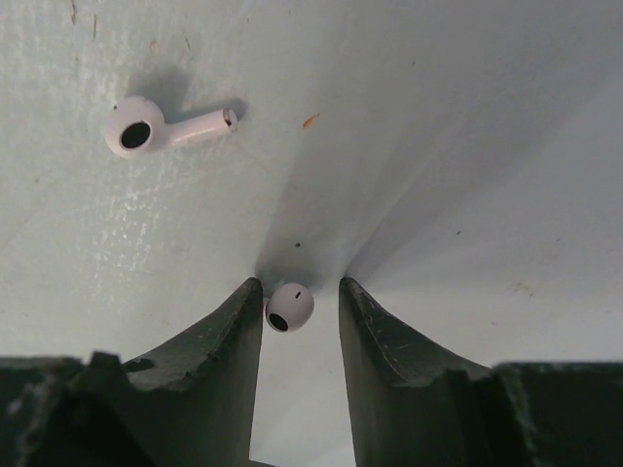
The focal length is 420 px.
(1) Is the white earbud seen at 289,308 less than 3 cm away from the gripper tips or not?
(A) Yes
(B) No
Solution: (A)
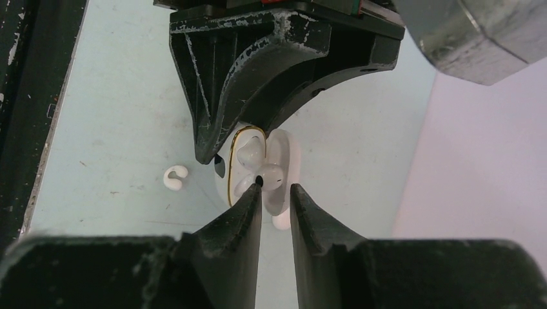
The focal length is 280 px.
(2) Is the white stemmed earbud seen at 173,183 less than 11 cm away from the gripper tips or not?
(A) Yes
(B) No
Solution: (B)
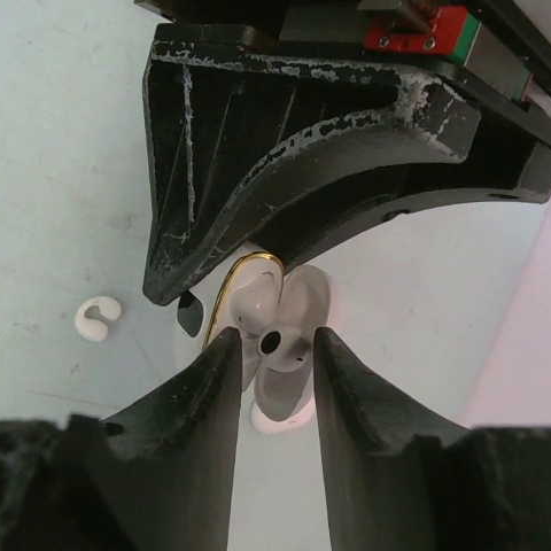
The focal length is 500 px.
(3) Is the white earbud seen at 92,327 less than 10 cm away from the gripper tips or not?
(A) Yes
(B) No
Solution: (B)
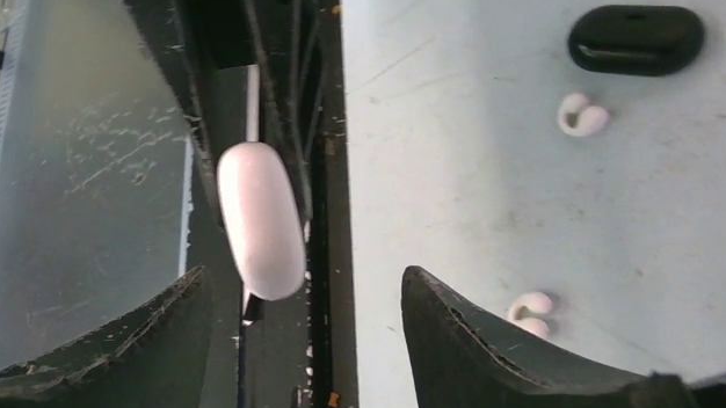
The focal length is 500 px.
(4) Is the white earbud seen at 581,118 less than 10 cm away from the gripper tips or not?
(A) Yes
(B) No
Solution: (B)
